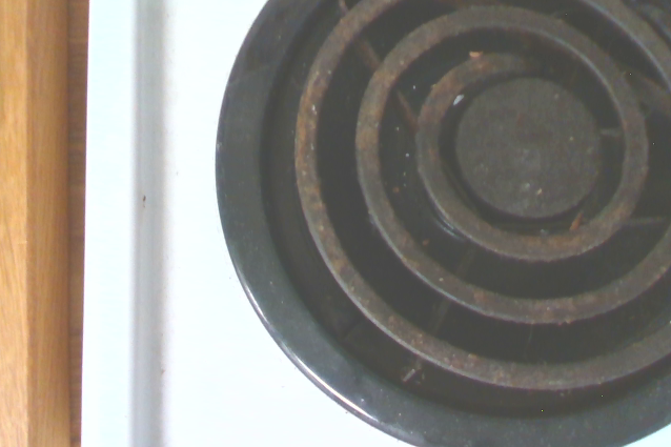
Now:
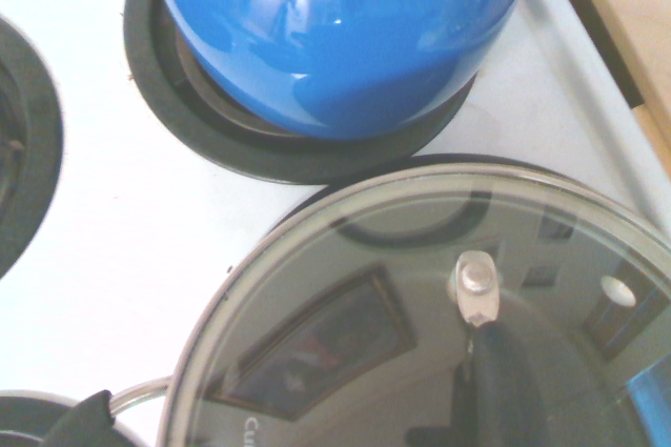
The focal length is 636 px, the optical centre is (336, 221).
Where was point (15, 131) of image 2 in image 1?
out of view
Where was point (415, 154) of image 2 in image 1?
out of view
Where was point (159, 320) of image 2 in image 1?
out of view
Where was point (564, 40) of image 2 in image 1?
out of view
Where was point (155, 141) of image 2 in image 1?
out of view
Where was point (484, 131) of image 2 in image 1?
out of view
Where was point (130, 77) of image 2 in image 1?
out of view
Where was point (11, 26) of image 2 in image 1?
out of view
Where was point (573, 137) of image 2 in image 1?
out of view
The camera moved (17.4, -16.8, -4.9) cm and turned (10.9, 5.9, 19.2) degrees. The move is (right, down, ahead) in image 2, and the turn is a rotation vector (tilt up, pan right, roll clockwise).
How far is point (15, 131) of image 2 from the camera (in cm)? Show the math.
In image 1: out of view, so can't triangulate
Depth by eye ≈ 35.0 cm
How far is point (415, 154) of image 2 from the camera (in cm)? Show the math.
In image 1: out of view, so can't triangulate
Depth by eye ≈ 36.5 cm
